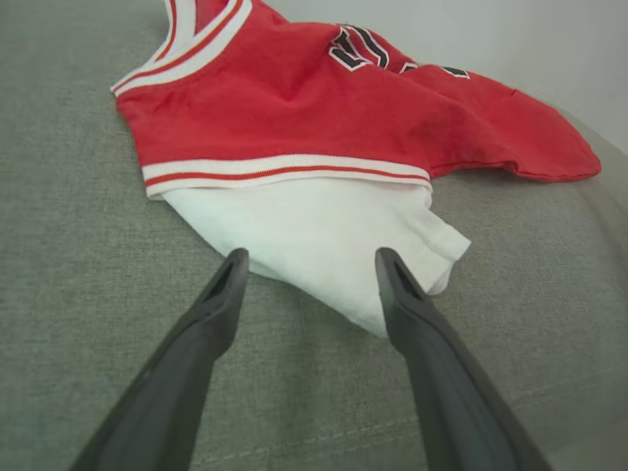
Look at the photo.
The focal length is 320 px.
The camera depth at the point at (618,216) is 277 millimeters.
Comparing how far the point at (541,78) and the point at (450,360) are from the camera, the farther is the point at (541,78).
The distance of the point at (541,78) from the point at (254,207) is about 871 millimeters.
The estimated depth of the point at (254,207) from the camera is 146 millimeters.
The picture puts the point at (472,325) at a depth of 166 millimeters.
The point at (59,22) has a depth from the camera of 209 millimeters.
Measured from the camera, the point at (54,123) is 148 millimeters away.
As the crow flies, the point at (450,360) to the point at (472,325) is 114 millimeters.
